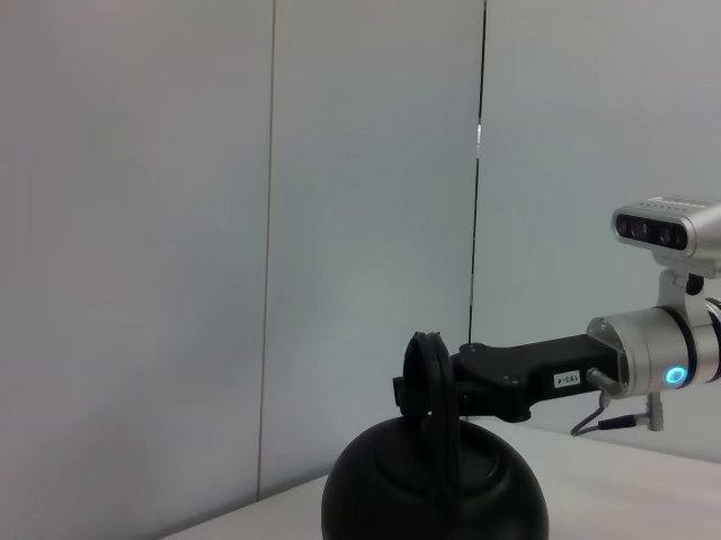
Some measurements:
how far away is the panelled grey wall @ column 225, row 225 from the camera in this shot
Tell me briefly.
About 59.2 cm from the camera.
Check whether the distance from the camera to point column 303, row 269 is below 50 cm. True or false?
false
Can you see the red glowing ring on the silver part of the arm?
The glowing ring on the silver part of the arm is blue, not red.
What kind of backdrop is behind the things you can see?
Plain pale wall panels
What's the spatial distance between point column 197, row 258 and the panelled grey wall @ column 225, row 225? Tell me briefly.
Just about 4.1 cm.
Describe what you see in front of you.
A robot arm with a black gripper reaches in from the right, next to a rounded black object with an upright handle-like part on top. The arm has a silver section with a glowing blue ring, and a silver camera is mounted above it. Behind them are pale wall panels with vertical seams, and a white surface is visible below.
